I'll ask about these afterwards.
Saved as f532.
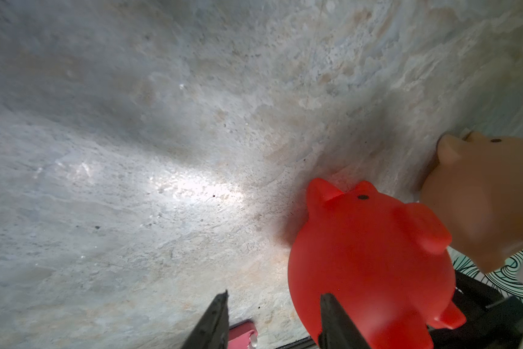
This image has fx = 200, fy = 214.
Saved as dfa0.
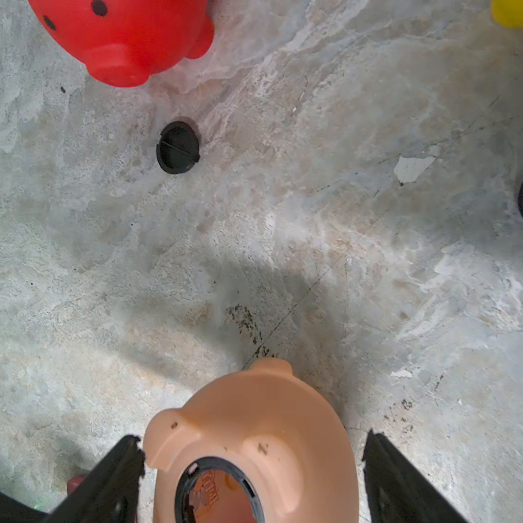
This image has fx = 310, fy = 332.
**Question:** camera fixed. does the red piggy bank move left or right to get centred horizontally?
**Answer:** Right

